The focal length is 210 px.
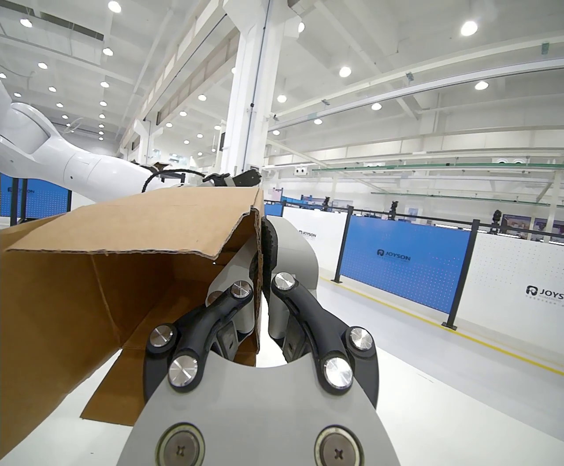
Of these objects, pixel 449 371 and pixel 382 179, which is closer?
pixel 449 371

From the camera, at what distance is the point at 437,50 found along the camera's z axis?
2803mm

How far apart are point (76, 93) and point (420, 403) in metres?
7.69

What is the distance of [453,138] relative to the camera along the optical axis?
12.656 feet

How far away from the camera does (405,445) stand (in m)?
0.24

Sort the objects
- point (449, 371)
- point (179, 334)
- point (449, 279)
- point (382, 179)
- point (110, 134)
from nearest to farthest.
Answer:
point (179, 334), point (449, 371), point (449, 279), point (382, 179), point (110, 134)

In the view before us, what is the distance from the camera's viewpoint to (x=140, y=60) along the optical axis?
4.02 m

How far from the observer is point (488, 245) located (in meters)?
1.98

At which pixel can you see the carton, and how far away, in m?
[132, 247], 0.073 m

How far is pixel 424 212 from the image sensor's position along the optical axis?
4305 millimetres

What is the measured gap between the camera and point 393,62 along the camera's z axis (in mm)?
3210

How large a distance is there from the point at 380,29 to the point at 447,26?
86.7 centimetres

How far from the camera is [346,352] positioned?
0.220 feet

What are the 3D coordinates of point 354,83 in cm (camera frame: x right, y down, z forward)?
(162.2, -267.9, 374.5)

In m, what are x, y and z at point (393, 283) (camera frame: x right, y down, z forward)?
(1.618, 0.706, 2.652)

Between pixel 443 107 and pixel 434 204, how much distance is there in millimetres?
1856

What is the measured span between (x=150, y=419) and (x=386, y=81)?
14.796 feet

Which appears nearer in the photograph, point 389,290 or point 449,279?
point 449,279
